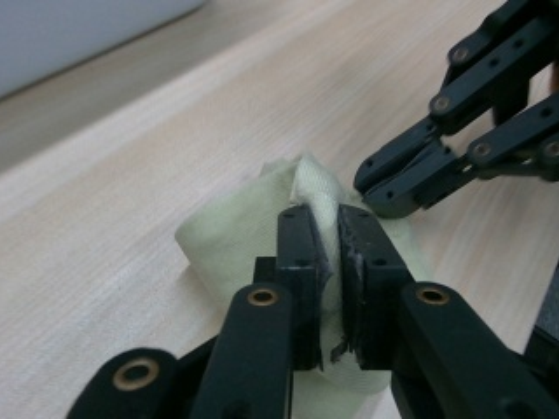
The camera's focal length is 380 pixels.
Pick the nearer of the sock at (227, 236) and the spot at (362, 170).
Of the sock at (227, 236) and the spot at (362, 170), the shallower in depth is the sock at (227, 236).

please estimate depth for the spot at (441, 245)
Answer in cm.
The z-distance from the camera to the spot at (441, 245) is 18.3cm.

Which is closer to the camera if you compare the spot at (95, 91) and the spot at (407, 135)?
The nearer to the camera, of the spot at (95, 91) and the spot at (407, 135), is the spot at (407, 135).

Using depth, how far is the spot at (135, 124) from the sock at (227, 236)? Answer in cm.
Straight-line distance, the spot at (135, 124) to the sock at (227, 236): 9.5cm.

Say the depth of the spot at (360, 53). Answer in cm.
Measured from the camera, the spot at (360, 53) is 24.3cm away.

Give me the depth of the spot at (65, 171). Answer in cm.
In camera coordinates, the spot at (65, 171) has a depth of 15.9cm.

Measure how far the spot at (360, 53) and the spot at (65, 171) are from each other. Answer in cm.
As the crow flies, the spot at (360, 53) to the spot at (65, 171) is 18.5cm.

